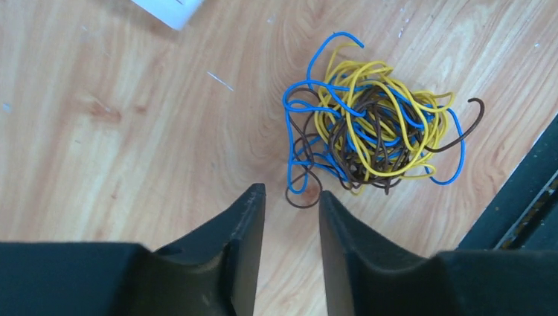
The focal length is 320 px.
Guess how far pixel (232, 94) is from the lens. (in inches) Round it.
Looks like 9 inches.
Guess how far pixel (450, 168) is from the lens. (in inches) Round it.
Looks like 9 inches.
Guess how far pixel (412, 24) is from the lens. (in inches) Round it.
Looks like 8 inches.
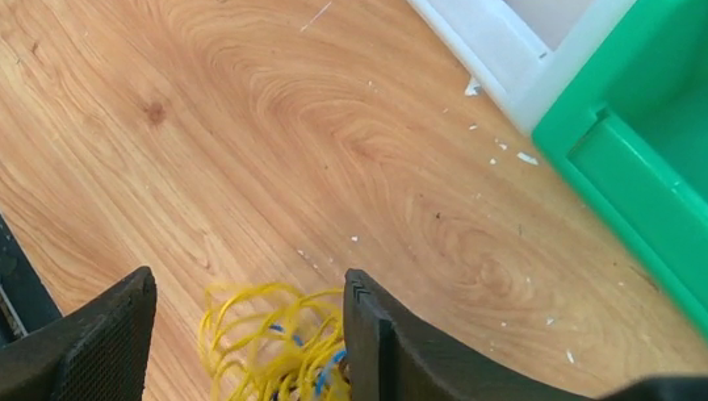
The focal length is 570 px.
Guess how far pixel (65, 4) is from the lens. (in inches) Round it.
Looks like 14 inches.
Guess how far pixel (372, 113) is from the lens. (in inches) Round it.
Looks like 11 inches.
Guess how far pixel (548, 117) is from the lens. (in inches) Round it.
Looks like 8 inches.
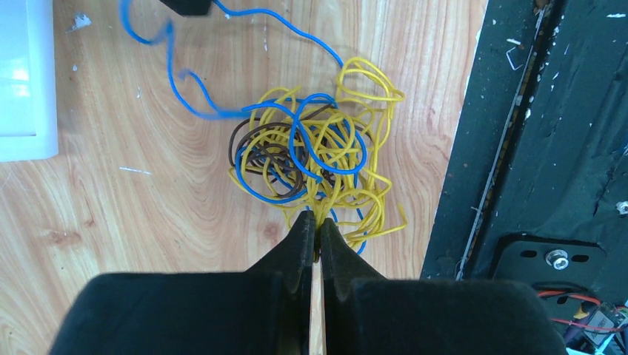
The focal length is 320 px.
Guess how far pixel (377, 112) is from the lens. (in inches) Round it.
Looks like 8 inches.
Guess how far pixel (41, 328) is from the lens. (in inches) Round it.
Looks like 12 inches.
Guess how far pixel (75, 145) is from the lens. (in inches) Round it.
Looks like 9 inches.
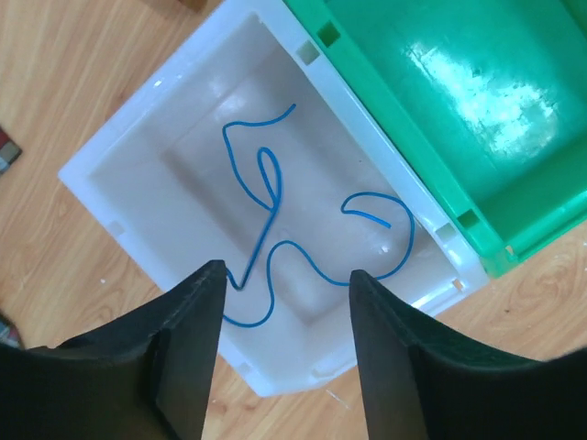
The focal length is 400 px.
Guess how far pixel (183, 80) is from the lens. (in inches) Round it.
Looks like 6 inches.
Guess how far pixel (467, 45) is from the lens. (in inches) Round it.
Looks like 8 inches.
Guess how far pixel (297, 79) is from the lens. (in inches) Round it.
Looks like 9 inches.
